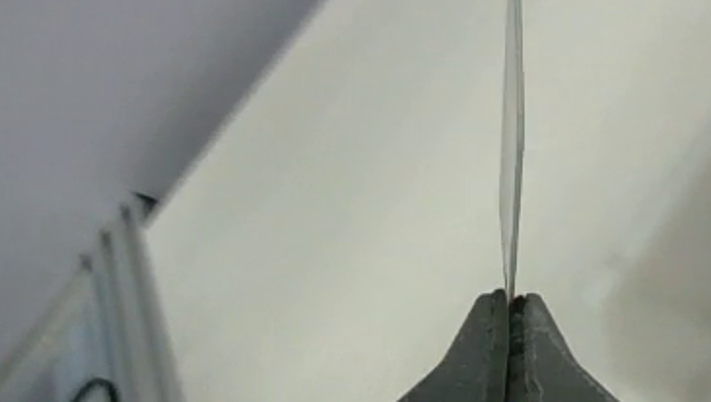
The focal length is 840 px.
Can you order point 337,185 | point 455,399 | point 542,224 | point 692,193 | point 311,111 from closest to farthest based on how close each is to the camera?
point 455,399 < point 692,193 < point 542,224 < point 337,185 < point 311,111

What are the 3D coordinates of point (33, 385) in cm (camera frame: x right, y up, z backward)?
(-25.0, -14.8, -72.6)

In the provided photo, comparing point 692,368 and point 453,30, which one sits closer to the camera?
point 692,368

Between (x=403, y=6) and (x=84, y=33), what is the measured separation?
23.1cm

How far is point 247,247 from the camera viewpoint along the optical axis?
568 millimetres

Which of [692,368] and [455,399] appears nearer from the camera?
[455,399]

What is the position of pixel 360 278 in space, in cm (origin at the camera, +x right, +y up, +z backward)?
(0.5, -4.3, -47.3)

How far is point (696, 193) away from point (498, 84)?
0.662 ft

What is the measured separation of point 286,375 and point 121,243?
250 millimetres

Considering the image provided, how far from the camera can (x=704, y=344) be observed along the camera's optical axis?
0.995ft

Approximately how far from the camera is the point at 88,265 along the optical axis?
2.395ft

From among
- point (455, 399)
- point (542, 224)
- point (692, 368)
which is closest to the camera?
point (455, 399)

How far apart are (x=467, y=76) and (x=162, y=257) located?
294 mm

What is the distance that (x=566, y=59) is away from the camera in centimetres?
41.1

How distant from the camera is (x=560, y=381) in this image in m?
0.10

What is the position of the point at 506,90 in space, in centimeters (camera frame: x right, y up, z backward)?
(7.9, 5.8, -43.0)

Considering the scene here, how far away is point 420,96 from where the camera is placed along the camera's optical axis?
486 mm

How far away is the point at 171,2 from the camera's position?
2.044 feet

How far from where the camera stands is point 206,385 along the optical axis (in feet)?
1.81

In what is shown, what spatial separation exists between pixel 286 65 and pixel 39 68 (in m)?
0.17

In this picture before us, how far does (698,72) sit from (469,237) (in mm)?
138

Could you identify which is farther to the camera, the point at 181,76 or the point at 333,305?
the point at 181,76

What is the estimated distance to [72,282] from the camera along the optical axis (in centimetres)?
74.2
